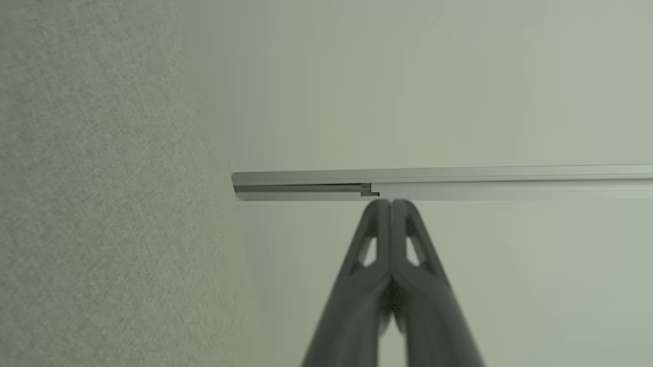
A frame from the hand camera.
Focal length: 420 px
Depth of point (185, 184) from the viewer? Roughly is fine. 330 mm
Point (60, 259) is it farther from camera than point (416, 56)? no
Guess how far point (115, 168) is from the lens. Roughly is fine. 250 mm
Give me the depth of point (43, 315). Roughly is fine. 201 mm
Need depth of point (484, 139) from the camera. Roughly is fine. 648 mm
